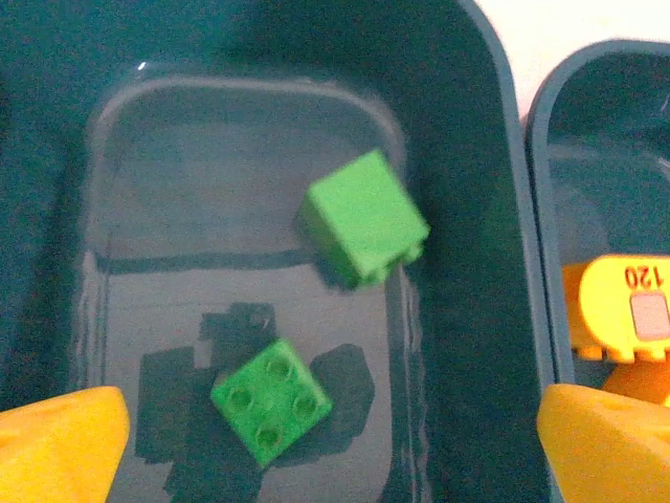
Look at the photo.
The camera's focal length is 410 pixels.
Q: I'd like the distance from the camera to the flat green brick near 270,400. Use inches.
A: Maybe 5.6 inches.
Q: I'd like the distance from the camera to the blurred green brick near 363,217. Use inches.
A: Maybe 5.9 inches.
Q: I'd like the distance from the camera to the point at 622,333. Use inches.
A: Maybe 6.4 inches.
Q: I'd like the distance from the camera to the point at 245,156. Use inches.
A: Maybe 6.9 inches.
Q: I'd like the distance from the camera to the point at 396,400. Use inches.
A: Maybe 6.7 inches.
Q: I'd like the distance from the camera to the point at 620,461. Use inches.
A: Maybe 2.7 inches.
